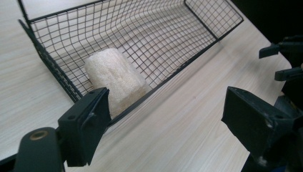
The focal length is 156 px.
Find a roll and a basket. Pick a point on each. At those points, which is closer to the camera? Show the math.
Roll: at (115, 80), depth ≈ 19.1 cm
Basket: at (200, 25), depth ≈ 40.6 cm
Compare the depths: 19.1 < 40.6
Answer: roll
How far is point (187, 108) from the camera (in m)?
0.288
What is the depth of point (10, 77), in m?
0.205
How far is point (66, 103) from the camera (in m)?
0.217
